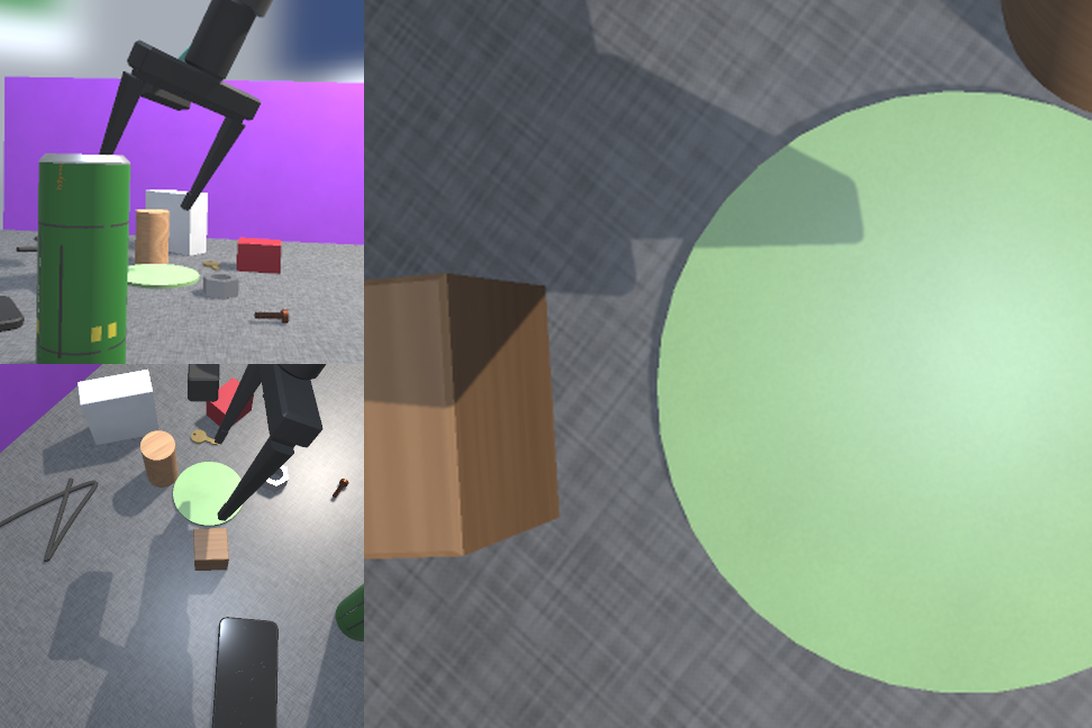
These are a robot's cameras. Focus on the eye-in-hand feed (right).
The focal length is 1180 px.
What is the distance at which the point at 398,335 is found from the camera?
0.549ft

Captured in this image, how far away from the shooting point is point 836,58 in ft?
0.633

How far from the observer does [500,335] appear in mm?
184

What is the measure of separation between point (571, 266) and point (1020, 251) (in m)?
0.075

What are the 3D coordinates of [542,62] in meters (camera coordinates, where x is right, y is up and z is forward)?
(-0.032, 0.052, 0.204)

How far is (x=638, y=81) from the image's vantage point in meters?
0.200

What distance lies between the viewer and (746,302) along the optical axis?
0.633 ft

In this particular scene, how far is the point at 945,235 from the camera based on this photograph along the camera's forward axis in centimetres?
18.6

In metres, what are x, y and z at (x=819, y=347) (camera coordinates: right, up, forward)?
(0.015, 0.003, 0.190)

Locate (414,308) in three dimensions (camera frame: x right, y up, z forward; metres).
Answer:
(-0.044, 0.008, 0.167)

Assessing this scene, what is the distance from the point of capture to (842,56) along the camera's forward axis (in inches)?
7.59

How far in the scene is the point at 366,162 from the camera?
21.2 cm

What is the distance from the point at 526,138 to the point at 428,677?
0.096 meters

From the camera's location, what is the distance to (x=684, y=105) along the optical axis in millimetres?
199
